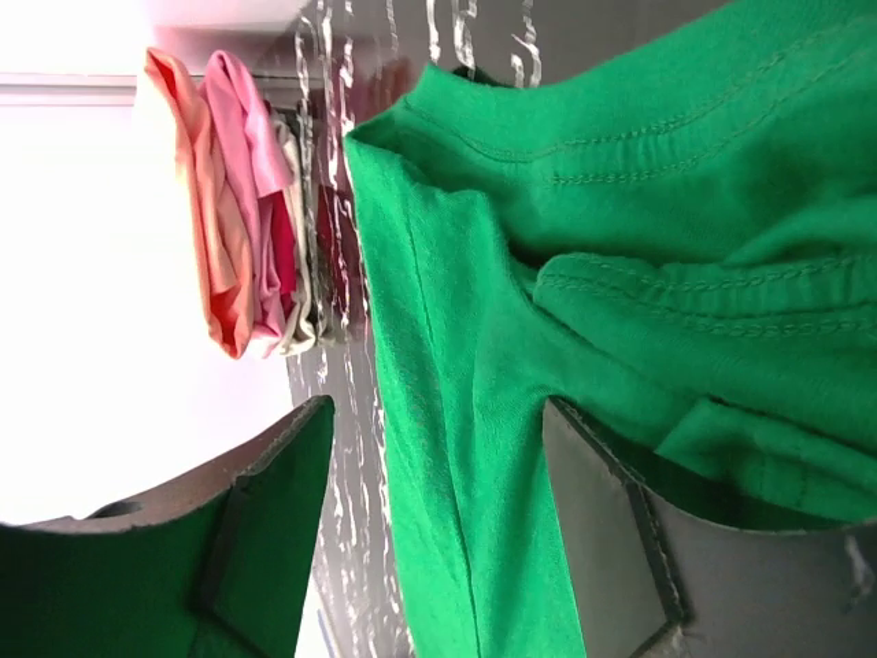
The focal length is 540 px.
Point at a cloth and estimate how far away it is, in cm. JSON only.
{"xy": [171, 110], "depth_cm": 36.9}
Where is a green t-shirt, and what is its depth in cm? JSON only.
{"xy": [637, 239], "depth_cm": 10.9}
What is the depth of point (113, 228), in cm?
62.3
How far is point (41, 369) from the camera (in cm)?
63.4
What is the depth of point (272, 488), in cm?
9.6
